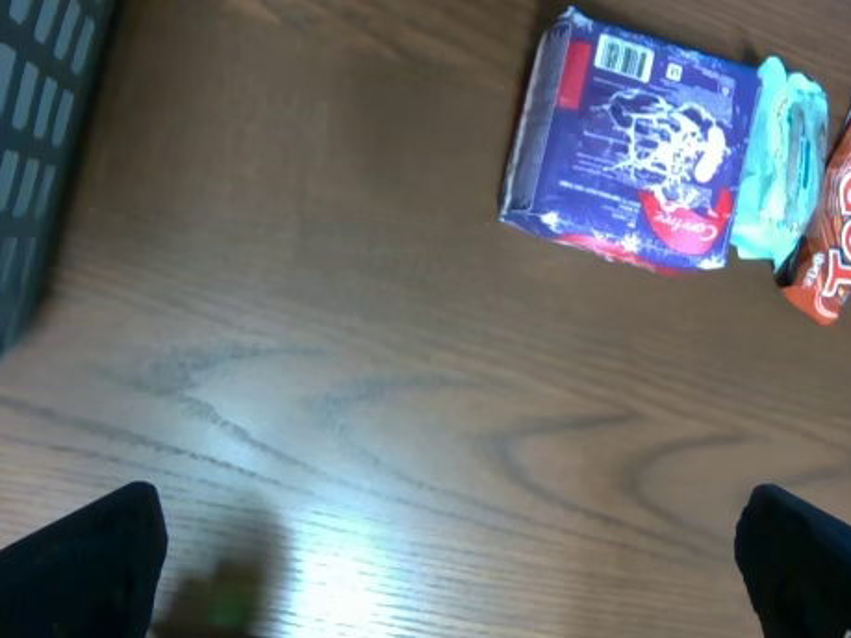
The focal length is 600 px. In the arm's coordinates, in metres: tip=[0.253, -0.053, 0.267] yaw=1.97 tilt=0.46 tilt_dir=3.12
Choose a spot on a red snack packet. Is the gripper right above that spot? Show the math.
Red snack packet: at (825, 260)
Where the gripper would land: (355, 342)
Gap right in the picture ≈ 0.307 m
Gap up in the picture ≈ 0.055 m
Picture right, in the arm's axes = (cos(yaw), sin(yaw)) = (cos(1.97), sin(1.97)) = (-0.389, 0.921)
Picture up, in the arm's axes = (-sin(yaw), cos(yaw)) = (-0.921, -0.389)
Move = gap right · picture right + gap up · picture up = 0.307 · (-0.389, 0.921) + 0.055 · (-0.921, -0.389) = (-0.170, 0.261) m
Goal = tip + move = (0.253, -0.053) + (-0.170, 0.261) = (0.083, 0.208) m
Distance to move = √((-0.170)² + 0.261²) = 0.311 m
Lined up (within 0.02 m)? 0.311 ≥ 0.02, so no
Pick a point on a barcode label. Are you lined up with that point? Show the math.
Barcode label: at (623, 56)
Where the gripper would land: (355, 342)
Gap right in the picture ≈ 0.141 m
Gap up in the picture ≈ 0.162 m
Picture right, in the arm's axes = (cos(yaw), sin(yaw)) = (cos(1.97), sin(1.97)) = (-0.389, 0.921)
Picture up, in the arm's axes = (-sin(yaw), cos(yaw)) = (-0.921, -0.389)
Move = gap right · picture right + gap up · picture up = 0.141 · (-0.389, 0.921) + 0.162 · (-0.921, -0.389) = (-0.204, 0.067) m
Goal = tip + move = (0.253, -0.053) + (-0.204, 0.067) = (0.049, 0.014) m
Distance to move = √((-0.204)² + 0.067²) = 0.215 m
Lined up (within 0.02 m)? 0.215 ≥ 0.02, so no
